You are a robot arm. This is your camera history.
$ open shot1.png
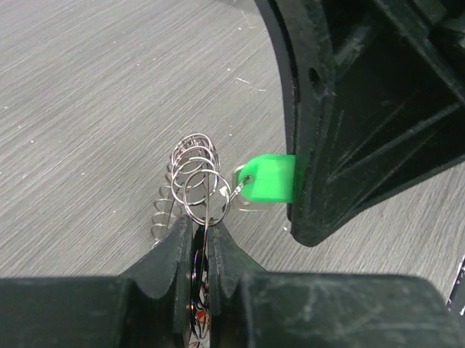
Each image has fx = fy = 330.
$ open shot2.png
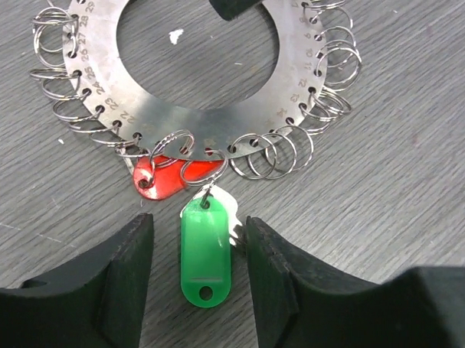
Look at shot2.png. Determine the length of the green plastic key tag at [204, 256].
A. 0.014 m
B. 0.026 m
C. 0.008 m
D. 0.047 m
D
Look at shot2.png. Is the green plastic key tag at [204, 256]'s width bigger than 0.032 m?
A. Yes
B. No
B
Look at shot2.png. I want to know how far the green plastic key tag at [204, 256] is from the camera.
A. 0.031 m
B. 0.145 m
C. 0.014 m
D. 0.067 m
B
